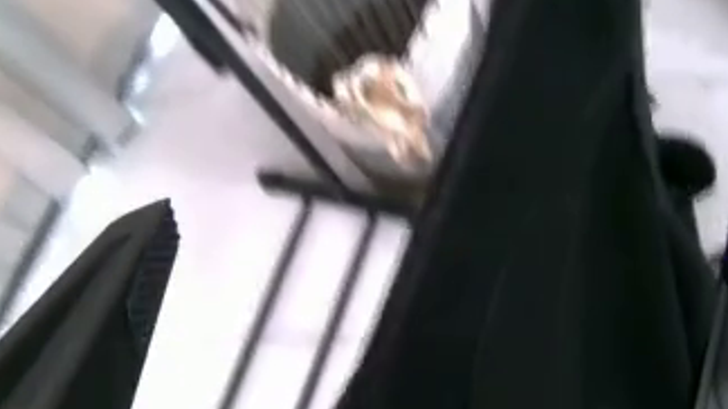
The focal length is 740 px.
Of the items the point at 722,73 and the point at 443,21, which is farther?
the point at 722,73

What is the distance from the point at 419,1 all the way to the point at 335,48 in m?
0.175

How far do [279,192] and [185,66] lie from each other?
0.464m

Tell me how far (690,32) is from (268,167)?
837 mm

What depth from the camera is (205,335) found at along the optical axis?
1.373 metres

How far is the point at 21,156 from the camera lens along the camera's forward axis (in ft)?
4.969

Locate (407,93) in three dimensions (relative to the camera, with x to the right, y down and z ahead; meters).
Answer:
(0.052, -0.128, 0.854)

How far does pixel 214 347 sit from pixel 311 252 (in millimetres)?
249

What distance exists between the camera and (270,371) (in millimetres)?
1289

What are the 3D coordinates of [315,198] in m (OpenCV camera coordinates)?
(-0.090, -0.008, 1.416)

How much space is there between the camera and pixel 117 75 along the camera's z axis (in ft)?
5.624

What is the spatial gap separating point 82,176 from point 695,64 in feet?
4.119

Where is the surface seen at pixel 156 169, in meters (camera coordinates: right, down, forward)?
(-0.447, -0.073, 1.607)

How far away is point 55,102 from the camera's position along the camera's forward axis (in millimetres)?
1539

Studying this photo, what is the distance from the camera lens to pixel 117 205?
1583mm

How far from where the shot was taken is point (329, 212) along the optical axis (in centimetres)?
139.5

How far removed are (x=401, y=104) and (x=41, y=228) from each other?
107.2 centimetres

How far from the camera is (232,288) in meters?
1.399

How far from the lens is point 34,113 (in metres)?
1.524
